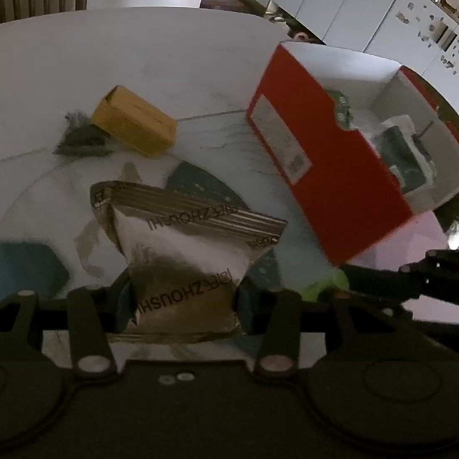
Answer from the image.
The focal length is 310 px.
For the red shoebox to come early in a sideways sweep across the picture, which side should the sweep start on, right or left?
right
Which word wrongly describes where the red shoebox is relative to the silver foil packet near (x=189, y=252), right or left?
left
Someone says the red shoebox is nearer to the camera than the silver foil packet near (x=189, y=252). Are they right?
no
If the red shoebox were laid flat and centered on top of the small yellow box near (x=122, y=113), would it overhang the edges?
yes
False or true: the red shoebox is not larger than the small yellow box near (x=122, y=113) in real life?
false
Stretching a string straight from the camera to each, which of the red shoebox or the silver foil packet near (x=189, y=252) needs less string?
the silver foil packet
